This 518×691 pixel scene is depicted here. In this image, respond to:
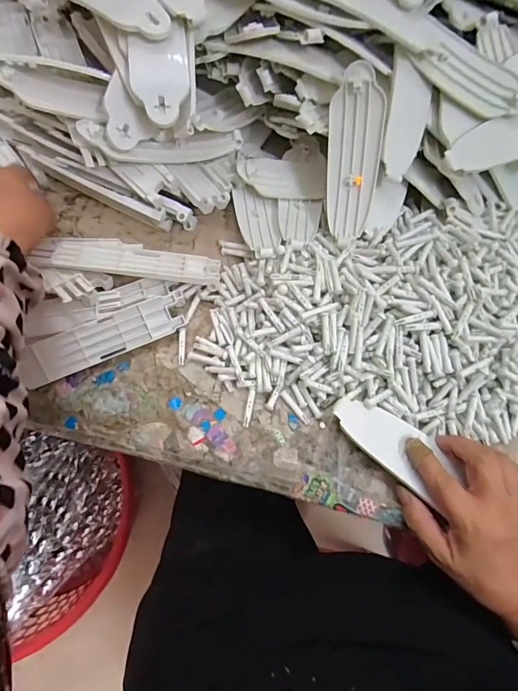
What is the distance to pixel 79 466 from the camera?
83.1cm

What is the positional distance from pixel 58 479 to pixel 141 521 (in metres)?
0.34

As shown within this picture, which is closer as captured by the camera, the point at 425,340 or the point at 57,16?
the point at 425,340

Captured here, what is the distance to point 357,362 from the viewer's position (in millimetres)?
369

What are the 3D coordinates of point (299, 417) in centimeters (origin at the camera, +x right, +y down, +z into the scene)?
(3.8, 6.8, 37.7)

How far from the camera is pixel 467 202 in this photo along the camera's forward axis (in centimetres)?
43.1

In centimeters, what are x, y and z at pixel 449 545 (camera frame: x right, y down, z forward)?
(15.5, 16.2, 32.1)

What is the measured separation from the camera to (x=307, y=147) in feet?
1.55

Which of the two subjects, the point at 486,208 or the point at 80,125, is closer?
the point at 80,125

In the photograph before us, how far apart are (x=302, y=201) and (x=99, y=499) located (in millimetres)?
736

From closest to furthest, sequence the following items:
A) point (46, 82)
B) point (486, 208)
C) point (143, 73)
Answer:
point (143, 73), point (46, 82), point (486, 208)

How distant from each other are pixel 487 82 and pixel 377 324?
27.5cm

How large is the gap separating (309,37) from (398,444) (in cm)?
38.4

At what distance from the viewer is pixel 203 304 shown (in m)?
0.42

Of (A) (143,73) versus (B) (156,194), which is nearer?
(A) (143,73)

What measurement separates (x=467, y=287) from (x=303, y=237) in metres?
0.17

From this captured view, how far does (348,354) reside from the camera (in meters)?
0.37

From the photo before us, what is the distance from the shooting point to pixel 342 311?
0.38m

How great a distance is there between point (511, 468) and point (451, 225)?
0.25m

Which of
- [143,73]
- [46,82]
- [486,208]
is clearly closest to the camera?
[143,73]

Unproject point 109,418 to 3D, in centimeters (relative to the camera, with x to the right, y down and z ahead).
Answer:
(-14.2, 7.0, 37.5)

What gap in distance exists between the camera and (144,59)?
355 millimetres

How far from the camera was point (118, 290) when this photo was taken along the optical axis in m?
0.40
